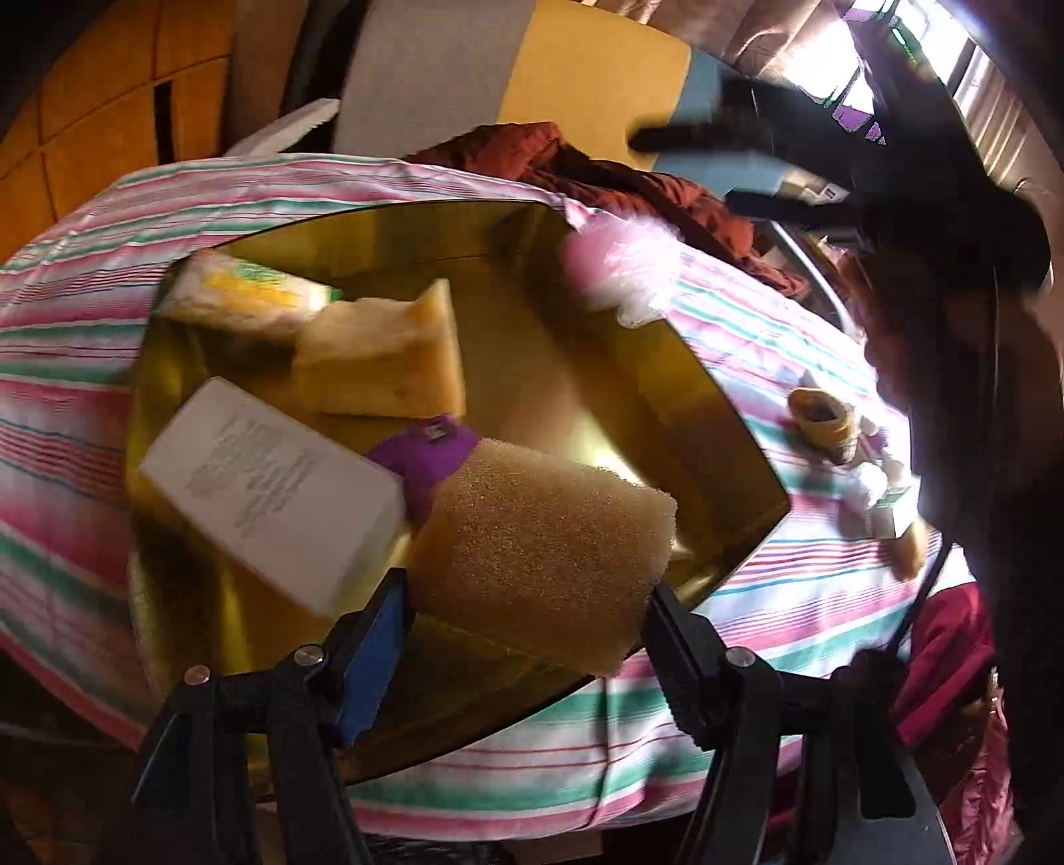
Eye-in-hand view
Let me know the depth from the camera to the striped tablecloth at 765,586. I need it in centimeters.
20.6
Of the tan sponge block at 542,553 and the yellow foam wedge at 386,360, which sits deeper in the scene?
yellow foam wedge
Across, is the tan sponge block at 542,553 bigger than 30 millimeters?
yes
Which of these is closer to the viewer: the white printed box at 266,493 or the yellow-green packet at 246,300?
white printed box
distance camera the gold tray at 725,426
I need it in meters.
0.202
